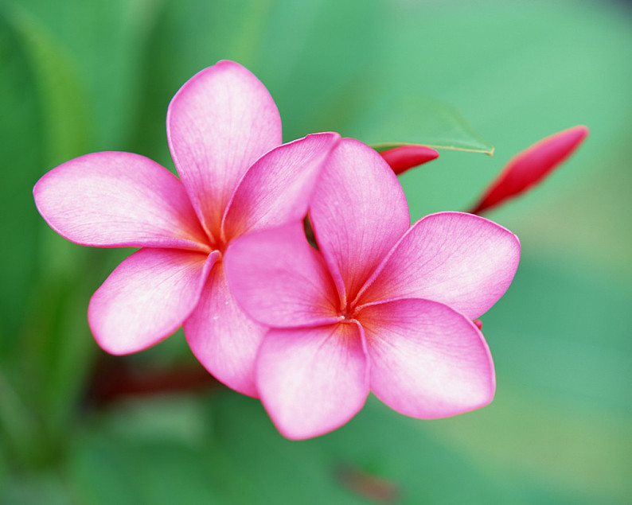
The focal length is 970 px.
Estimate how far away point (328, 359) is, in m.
0.222
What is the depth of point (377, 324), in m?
0.234
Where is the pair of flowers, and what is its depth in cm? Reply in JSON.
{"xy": [272, 268], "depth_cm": 21.6}
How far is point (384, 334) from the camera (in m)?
0.231
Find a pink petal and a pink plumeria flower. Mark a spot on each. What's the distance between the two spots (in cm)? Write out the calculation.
Pink petal: pixel (220, 134), depth ≈ 24.0 cm
Pink plumeria flower: pixel (186, 219), depth ≈ 24.2 cm
Gap in the image plane ≈ 2.2 cm
Depth gap = 24.2 - 24.0 = 0.2 cm
Straight-line distance = √(gap in the image plane² + depth gap²) = √(2.2² + 0.2²) = 2.2 cm
